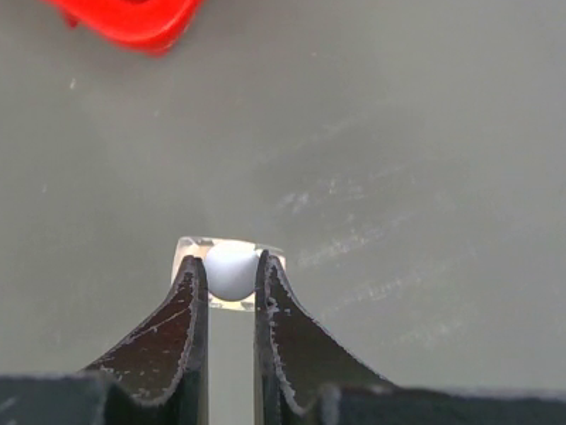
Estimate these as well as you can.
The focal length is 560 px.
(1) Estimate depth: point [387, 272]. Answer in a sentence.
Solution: The range from the camera to point [387, 272] is 10.8 in.
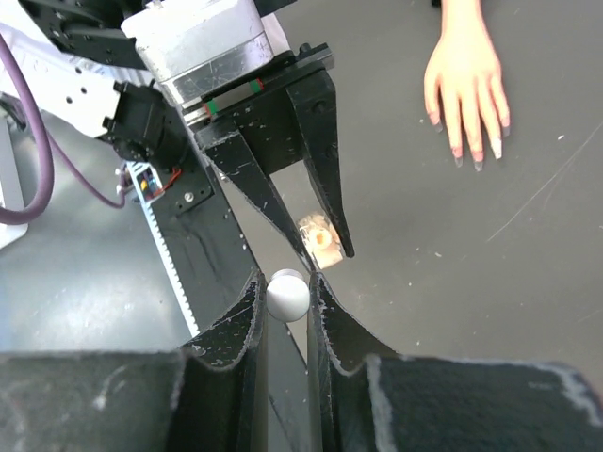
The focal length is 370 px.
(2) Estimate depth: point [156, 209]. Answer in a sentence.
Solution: The range from the camera to point [156, 209] is 22.4 in.
